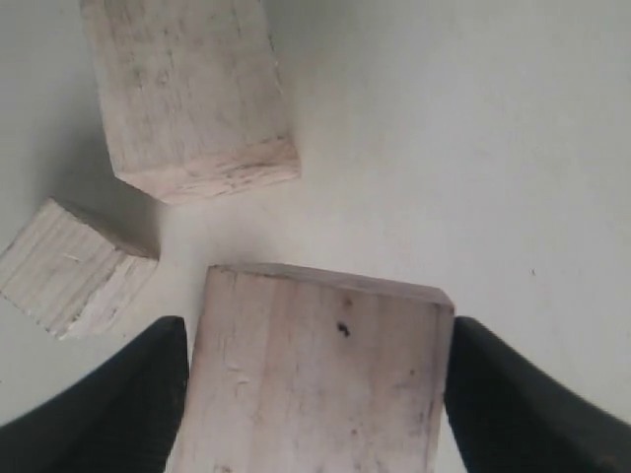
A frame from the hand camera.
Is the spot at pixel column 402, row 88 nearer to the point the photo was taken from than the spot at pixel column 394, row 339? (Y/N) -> N
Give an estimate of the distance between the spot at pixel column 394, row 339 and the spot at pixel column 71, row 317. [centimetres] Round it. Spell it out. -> Eighteen centimetres
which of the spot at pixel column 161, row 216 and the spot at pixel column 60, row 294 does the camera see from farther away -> The spot at pixel column 161, row 216
